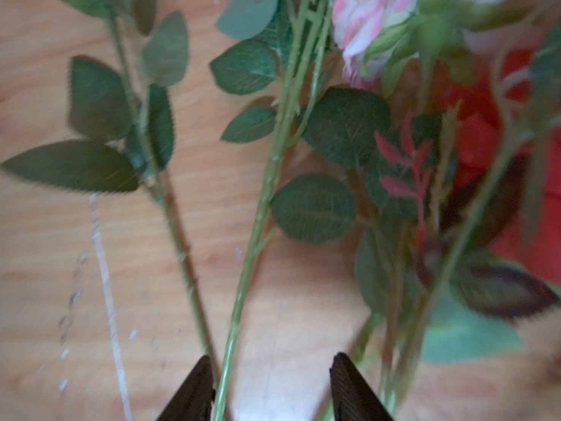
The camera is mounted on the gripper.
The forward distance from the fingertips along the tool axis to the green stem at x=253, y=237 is 0.06m.
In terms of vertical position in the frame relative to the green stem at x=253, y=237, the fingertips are further down.
